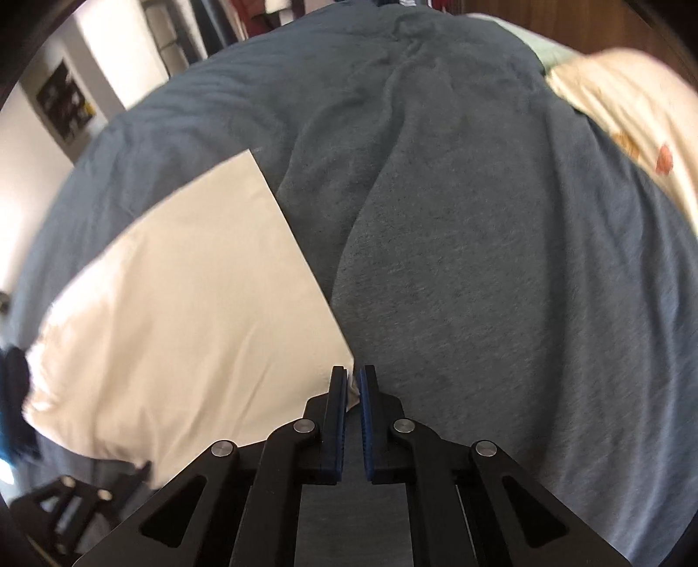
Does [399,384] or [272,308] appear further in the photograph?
[272,308]

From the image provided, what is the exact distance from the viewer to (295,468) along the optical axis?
0.194 feet

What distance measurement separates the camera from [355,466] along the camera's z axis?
10.5 cm

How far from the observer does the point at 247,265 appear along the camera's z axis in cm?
16.0

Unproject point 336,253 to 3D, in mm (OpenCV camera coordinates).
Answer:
(-9, -26, 151)

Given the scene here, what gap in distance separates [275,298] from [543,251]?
15.8 cm

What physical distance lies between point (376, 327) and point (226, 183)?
0.179 meters

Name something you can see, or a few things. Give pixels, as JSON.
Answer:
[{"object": "pillow", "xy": [632, 109]}]

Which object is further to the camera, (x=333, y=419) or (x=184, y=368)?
(x=184, y=368)

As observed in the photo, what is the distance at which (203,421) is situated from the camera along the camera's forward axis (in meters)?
0.127

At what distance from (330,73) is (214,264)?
33.0cm

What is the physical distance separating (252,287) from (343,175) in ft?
0.324

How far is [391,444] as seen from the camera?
0.231ft

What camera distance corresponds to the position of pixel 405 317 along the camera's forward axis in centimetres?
12.9

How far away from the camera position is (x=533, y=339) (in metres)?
0.109

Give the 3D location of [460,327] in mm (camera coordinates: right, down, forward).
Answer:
(52, 13, 121)

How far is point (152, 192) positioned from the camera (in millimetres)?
230

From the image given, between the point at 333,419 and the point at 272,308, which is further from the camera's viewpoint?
the point at 272,308
